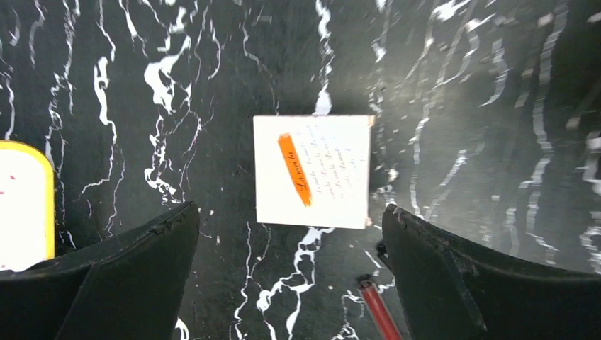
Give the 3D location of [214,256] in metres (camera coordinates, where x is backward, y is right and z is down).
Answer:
(-0.257, -0.068, 0.070)

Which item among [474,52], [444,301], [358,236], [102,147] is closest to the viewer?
[444,301]

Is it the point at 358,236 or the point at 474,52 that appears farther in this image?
the point at 358,236

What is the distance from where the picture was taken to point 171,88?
0.234 meters

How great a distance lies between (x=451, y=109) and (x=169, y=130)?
207mm

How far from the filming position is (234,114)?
0.229 metres

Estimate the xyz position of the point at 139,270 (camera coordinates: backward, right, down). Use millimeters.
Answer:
(-92, -47, 30)

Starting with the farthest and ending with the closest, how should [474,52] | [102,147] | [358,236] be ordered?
[102,147]
[358,236]
[474,52]

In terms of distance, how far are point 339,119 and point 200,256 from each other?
0.162m

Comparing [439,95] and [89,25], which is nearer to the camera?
[439,95]

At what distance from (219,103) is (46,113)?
0.522ft

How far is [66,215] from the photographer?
27.7cm

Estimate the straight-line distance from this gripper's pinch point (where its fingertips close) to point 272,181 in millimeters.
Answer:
71

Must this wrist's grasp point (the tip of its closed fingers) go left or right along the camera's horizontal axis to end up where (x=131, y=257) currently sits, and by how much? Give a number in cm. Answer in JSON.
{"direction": "left", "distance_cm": 4.4}

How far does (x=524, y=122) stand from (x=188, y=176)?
0.241 m

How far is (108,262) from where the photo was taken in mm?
77

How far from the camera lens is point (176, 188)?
250mm

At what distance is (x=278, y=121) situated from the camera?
0.209m

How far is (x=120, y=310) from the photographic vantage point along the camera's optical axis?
0.082 m

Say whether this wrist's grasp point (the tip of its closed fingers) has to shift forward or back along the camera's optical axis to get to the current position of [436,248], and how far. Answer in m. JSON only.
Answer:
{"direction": "back", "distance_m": 0.057}

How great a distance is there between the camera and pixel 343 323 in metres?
0.247

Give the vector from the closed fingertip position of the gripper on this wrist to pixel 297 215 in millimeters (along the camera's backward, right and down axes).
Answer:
(-71, 4, 13)

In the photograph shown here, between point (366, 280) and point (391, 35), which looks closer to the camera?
point (391, 35)

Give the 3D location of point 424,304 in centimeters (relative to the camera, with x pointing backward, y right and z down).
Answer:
(-10.2, 4.3, 4.4)

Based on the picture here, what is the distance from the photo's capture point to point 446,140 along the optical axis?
0.674 ft

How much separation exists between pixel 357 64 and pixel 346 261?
0.474 ft

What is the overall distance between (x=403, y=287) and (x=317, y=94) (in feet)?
0.459
